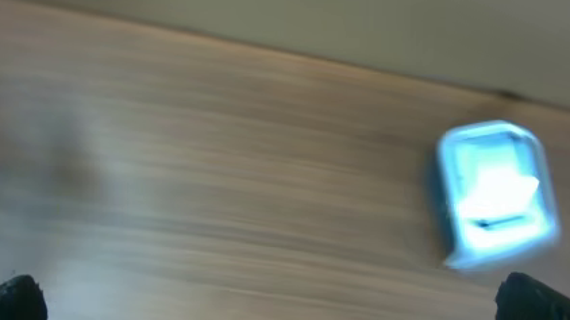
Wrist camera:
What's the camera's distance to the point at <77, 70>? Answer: Around 48.9 centimetres
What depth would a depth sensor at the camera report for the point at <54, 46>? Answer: Around 49.9 centimetres
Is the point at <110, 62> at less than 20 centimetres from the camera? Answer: Nope
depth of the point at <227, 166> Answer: Around 46.3 centimetres
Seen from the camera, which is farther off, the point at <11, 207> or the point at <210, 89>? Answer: The point at <210, 89>
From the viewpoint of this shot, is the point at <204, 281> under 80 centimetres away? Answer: Yep
